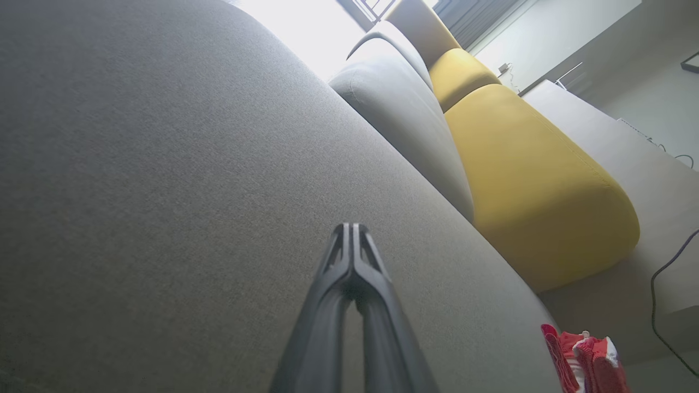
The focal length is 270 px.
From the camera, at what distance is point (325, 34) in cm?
183.2

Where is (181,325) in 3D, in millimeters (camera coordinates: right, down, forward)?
(-92, 77, 145)

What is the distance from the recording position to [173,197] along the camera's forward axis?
18.0 centimetres

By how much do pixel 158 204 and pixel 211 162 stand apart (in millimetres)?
53

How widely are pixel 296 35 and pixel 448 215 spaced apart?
55.08 inches

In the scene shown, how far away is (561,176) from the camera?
0.689 meters

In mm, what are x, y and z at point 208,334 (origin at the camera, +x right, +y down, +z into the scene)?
(-80, 85, 151)

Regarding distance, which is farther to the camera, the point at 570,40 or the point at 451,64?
the point at 451,64

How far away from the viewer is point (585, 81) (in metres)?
1.420

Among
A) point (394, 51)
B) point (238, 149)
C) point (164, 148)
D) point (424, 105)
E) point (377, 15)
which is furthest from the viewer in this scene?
point (377, 15)

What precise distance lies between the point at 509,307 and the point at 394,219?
0.294 metres

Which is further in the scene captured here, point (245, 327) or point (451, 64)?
point (451, 64)

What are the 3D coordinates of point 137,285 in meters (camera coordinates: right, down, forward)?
(-0.115, 0.054, 0.142)

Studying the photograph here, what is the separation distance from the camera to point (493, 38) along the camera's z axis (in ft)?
7.735

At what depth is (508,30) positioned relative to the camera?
2.214m

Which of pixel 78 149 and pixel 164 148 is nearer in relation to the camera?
pixel 78 149

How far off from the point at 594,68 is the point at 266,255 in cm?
197.4

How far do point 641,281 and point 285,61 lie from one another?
970 millimetres

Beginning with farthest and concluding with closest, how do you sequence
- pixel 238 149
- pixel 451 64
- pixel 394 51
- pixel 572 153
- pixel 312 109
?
pixel 451 64 > pixel 394 51 > pixel 572 153 > pixel 312 109 > pixel 238 149

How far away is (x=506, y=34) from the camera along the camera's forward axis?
2.205 meters

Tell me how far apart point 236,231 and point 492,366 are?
0.338 meters

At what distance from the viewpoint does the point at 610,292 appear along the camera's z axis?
2.164 feet

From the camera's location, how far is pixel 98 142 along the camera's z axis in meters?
0.168
